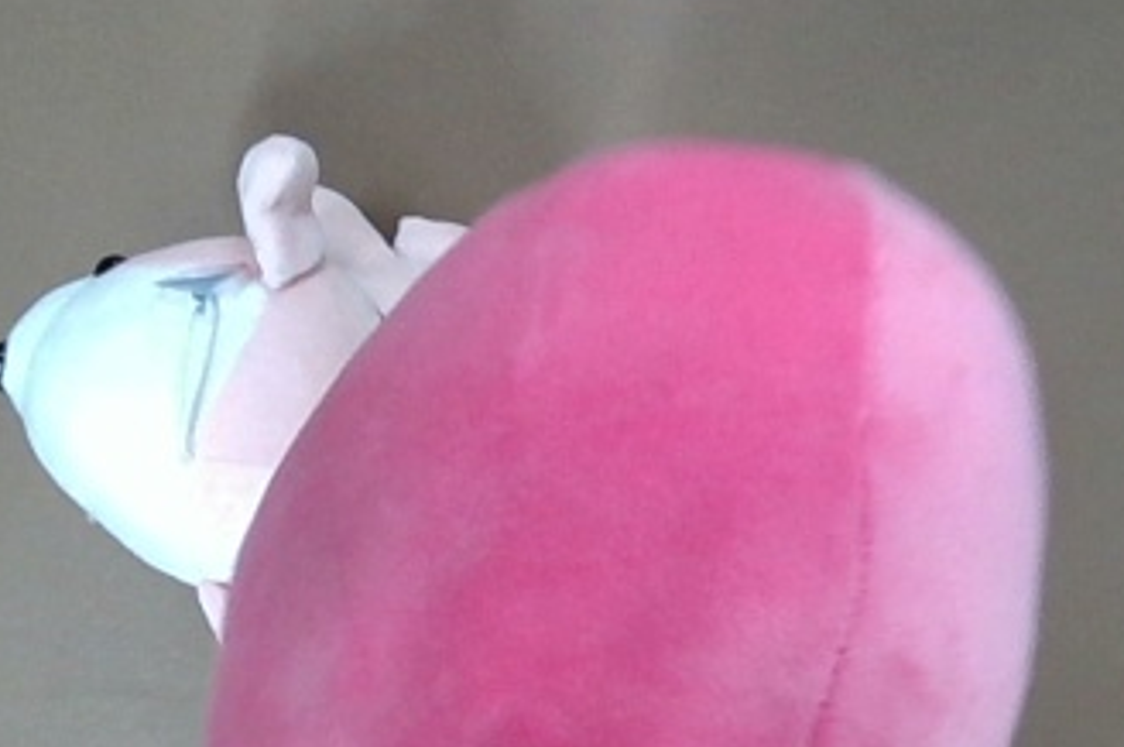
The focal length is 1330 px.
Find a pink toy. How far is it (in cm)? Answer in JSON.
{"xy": [652, 525], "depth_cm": 17.8}
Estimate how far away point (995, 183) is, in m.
0.505
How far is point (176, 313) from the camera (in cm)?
36.1
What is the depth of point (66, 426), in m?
0.367
